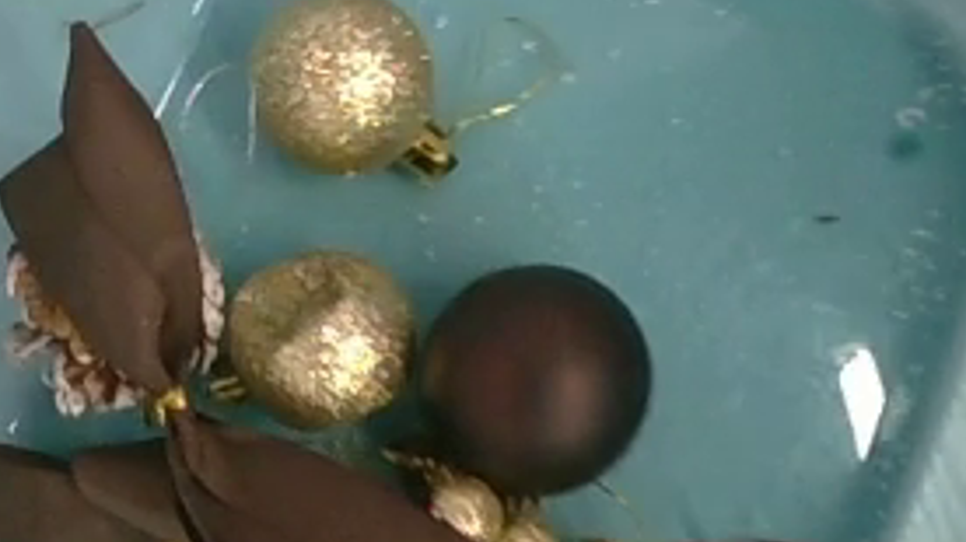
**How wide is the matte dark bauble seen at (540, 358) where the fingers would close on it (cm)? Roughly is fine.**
5

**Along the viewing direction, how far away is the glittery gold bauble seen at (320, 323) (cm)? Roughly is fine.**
27

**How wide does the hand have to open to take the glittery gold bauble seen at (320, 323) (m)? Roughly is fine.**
0.04

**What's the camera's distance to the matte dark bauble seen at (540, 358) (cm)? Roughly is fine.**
27

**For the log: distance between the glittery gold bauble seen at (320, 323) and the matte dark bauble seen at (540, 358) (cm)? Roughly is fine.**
4

